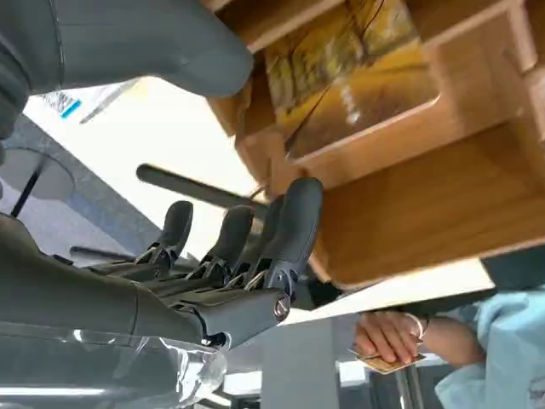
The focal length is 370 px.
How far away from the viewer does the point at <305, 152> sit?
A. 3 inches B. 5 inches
B
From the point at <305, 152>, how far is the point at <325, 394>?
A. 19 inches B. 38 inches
B
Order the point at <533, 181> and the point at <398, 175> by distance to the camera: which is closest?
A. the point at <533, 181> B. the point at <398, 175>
A
